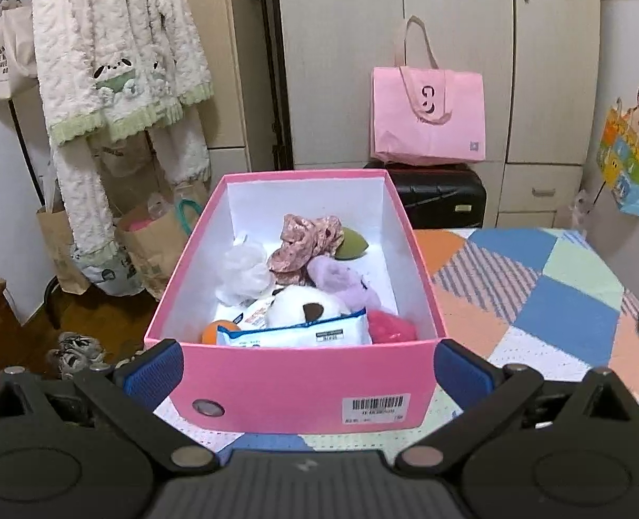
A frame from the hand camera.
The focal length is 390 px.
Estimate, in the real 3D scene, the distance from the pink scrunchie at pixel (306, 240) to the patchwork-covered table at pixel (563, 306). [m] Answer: 0.316 m
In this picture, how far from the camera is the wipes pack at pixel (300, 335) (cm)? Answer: 30.3 cm
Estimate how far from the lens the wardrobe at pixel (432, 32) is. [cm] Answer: 95.2 cm
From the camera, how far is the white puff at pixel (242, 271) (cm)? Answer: 40.3 cm
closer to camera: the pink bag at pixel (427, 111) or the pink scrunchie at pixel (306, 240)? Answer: the pink scrunchie
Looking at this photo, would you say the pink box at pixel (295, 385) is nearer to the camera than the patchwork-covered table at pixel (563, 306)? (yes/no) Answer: yes
